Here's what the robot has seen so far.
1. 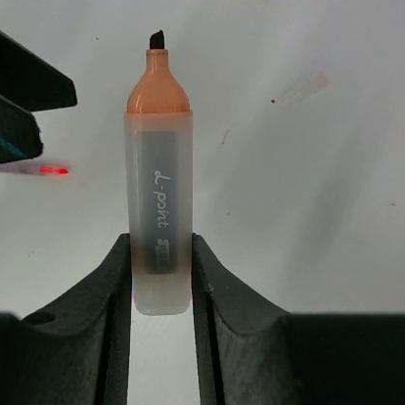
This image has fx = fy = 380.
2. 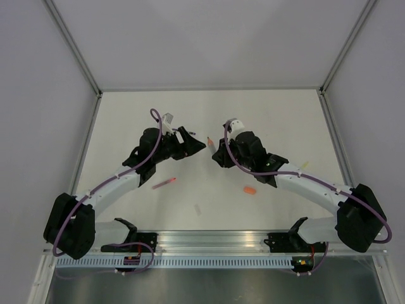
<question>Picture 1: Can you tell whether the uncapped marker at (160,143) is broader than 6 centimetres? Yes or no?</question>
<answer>No.</answer>
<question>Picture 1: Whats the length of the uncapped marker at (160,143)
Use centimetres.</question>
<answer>10.4 centimetres.</answer>
